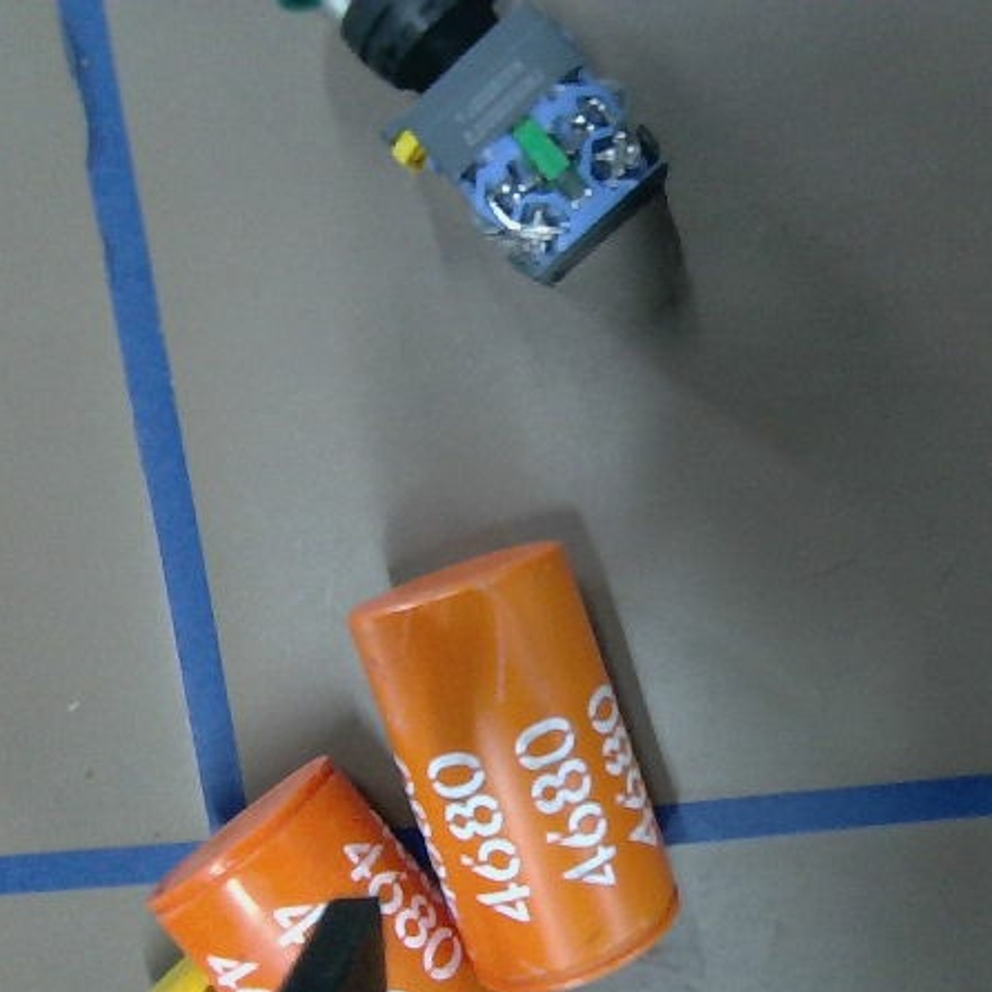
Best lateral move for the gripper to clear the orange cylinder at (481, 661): right.
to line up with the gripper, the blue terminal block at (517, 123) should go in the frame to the right.
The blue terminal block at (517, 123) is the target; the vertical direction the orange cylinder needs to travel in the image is up.
